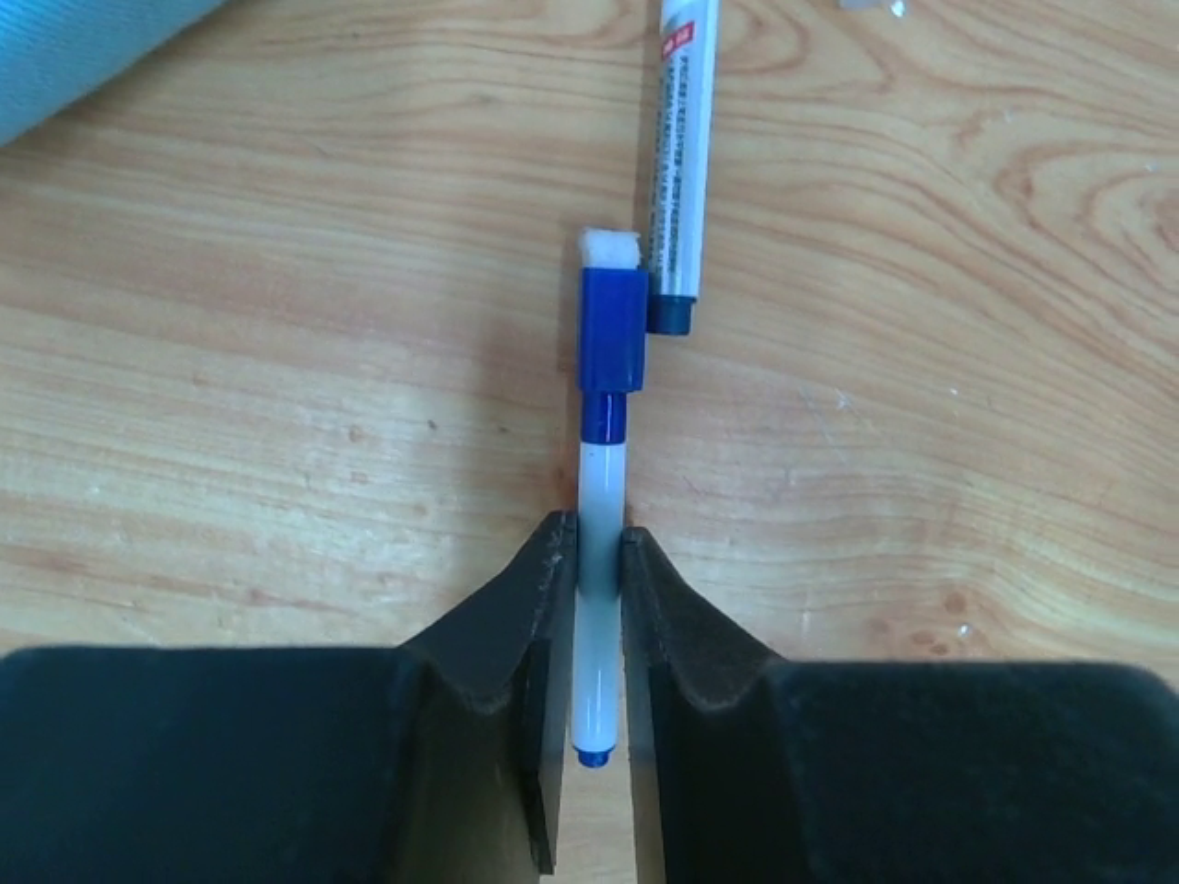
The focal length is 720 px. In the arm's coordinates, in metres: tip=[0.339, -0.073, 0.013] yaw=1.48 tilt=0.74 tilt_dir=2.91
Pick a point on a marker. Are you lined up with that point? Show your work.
Marker: pixel (612, 323)
Spot straight below the gripper: (597, 537)
Error right in the picture: about 0.000 m
Error up in the picture: about 0.043 m
Picture right, in the arm's axes = (cos(yaw), sin(yaw)) = (cos(1.48), sin(1.48)) = (0.091, 0.996)
Picture up, in the arm's axes = (-sin(yaw), cos(yaw)) = (-0.996, 0.091)
Move = error right * picture right + error up * picture up = 0.000 * (0.091, 0.996) + 0.043 * (-0.996, 0.091) = (-0.043, 0.004) m
New position = tip + move = (0.339, -0.073) + (-0.043, 0.004) = (0.296, -0.069) m
Length of the move = sqrt((-0.043)^2 + 0.004^2) = 0.043 m
Lined up (within 0.02 m)? 0.043 >= 0.02, so no
